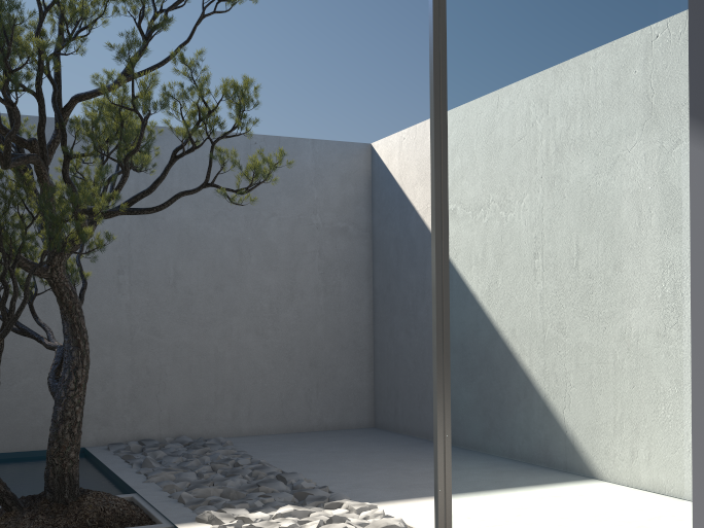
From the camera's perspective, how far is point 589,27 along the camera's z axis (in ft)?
8.86

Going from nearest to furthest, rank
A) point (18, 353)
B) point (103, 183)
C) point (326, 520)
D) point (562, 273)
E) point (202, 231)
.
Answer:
1. point (562, 273)
2. point (326, 520)
3. point (103, 183)
4. point (18, 353)
5. point (202, 231)

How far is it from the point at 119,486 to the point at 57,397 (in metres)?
1.48

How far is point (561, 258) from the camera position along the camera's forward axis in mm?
2613

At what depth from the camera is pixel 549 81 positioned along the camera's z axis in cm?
263

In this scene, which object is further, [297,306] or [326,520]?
[297,306]

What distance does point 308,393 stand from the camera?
8.51 m

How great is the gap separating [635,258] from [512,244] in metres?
0.44

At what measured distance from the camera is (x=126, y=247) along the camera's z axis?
7.92 metres

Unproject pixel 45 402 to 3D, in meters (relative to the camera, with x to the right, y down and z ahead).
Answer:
(-2.53, 1.15, 7.57)

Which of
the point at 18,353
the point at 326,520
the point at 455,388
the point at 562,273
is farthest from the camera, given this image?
the point at 18,353

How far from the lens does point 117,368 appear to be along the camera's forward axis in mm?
7823

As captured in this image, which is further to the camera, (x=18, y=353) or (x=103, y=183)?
(x=18, y=353)

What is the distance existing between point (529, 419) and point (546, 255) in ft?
1.54

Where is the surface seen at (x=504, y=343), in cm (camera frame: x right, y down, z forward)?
(43, 22, 252)

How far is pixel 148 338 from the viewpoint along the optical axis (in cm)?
795

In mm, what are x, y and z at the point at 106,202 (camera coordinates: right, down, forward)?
(-1147, -285, 4342)

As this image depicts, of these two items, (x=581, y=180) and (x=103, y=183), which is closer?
(x=581, y=180)

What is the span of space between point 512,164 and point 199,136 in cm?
226

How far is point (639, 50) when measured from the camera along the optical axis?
109 inches

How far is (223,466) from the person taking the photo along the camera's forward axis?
6339 millimetres

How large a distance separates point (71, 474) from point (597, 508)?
3.09 m

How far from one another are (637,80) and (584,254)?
568 millimetres
